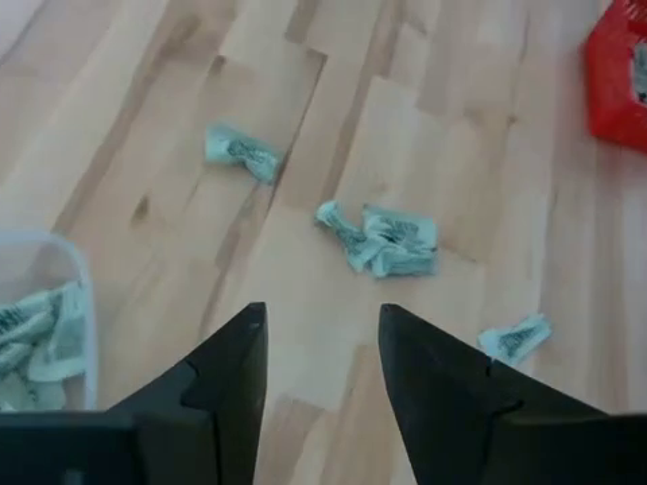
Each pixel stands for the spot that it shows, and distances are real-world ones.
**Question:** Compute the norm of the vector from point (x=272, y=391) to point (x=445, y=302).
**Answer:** 14.3 centimeters

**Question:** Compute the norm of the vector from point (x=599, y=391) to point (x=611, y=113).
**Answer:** 24.0 centimeters

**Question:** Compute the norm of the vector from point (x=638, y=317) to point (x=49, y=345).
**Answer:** 43.2 centimeters

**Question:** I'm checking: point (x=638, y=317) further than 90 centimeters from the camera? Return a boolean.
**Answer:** false

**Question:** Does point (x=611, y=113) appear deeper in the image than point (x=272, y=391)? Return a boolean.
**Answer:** true

